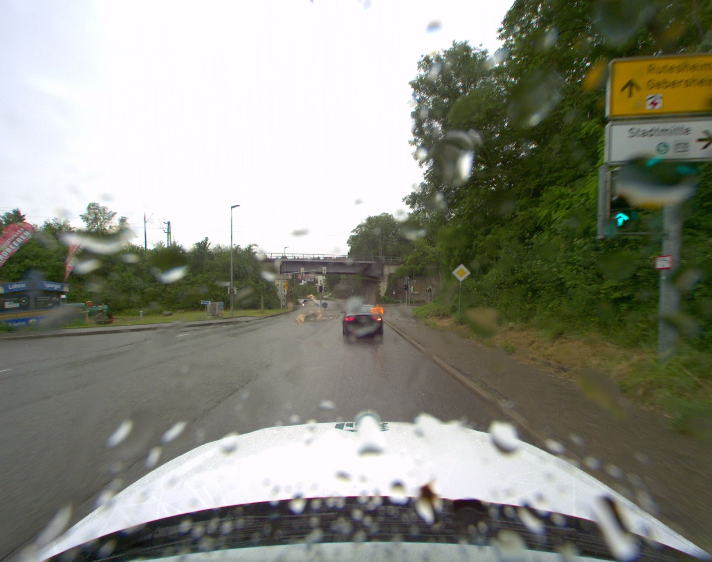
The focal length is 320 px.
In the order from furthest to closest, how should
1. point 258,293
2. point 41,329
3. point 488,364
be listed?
point 258,293, point 41,329, point 488,364

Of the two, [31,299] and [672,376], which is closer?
[672,376]

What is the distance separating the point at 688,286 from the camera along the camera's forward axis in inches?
209

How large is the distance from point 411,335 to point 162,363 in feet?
29.1

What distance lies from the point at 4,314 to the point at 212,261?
32790mm

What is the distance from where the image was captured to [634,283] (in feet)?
21.1

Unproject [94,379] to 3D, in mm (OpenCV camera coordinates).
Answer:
(-5285, 1985, 6480)

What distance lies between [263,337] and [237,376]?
8057mm

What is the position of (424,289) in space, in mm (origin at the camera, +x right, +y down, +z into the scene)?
(12734, 1698, 60218)

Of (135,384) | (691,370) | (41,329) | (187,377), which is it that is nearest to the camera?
(691,370)

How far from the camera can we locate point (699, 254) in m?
5.31

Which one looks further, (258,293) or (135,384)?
(258,293)

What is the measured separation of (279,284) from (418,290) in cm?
2586

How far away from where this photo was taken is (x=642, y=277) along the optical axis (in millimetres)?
6261

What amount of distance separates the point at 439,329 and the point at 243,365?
10.8m

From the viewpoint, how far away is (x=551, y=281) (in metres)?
8.92

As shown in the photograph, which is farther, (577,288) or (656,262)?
(577,288)

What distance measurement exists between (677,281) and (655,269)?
1.01 ft

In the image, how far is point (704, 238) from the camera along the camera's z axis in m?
5.82

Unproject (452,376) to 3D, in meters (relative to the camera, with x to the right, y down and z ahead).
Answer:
(1.87, 1.83, 6.16)

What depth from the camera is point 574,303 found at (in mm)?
7724

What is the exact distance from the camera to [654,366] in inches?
184

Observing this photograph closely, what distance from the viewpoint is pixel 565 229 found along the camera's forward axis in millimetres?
8795
